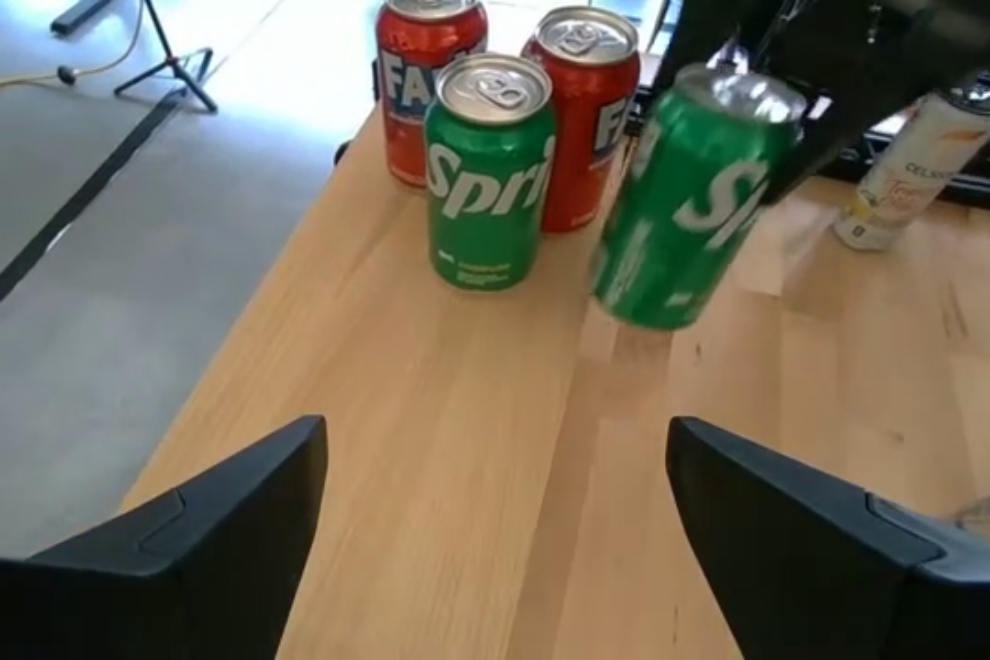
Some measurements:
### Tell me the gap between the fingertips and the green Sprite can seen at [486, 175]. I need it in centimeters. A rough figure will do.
20 cm.

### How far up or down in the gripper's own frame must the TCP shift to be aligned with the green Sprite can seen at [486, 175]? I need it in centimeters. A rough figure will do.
Up: 3 cm.

